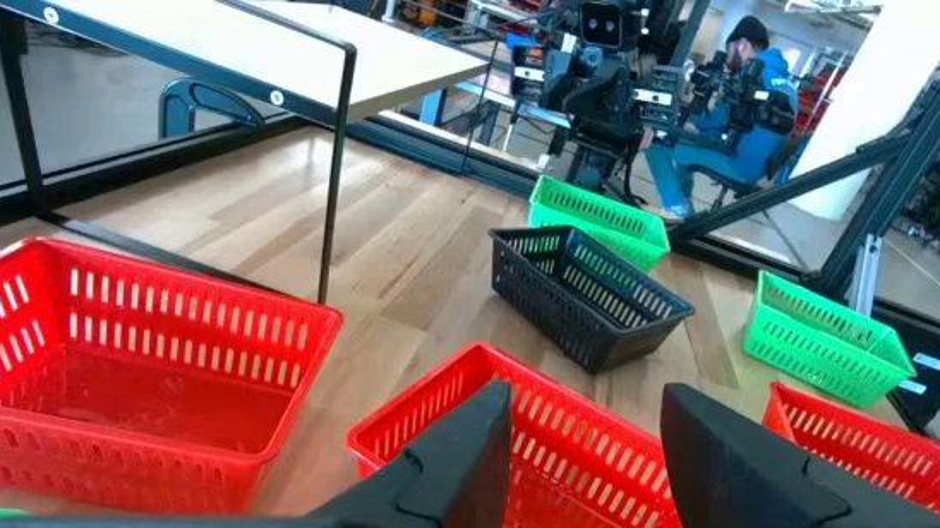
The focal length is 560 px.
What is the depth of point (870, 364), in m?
0.525
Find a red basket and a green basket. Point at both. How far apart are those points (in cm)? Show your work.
Red basket: pixel (158, 359), depth: about 29.8 cm
Green basket: pixel (810, 336), depth: about 53.2 cm
Difference across the image: about 46.4 cm
Depth difference = 53.2 - 29.8 = 23.4 cm
Distance = sqrt(difference across the image^2 + depth difference^2) = sqrt(46.4^2 + 23.4^2) = 52.0 cm
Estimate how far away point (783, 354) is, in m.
0.550
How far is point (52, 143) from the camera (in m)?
1.912
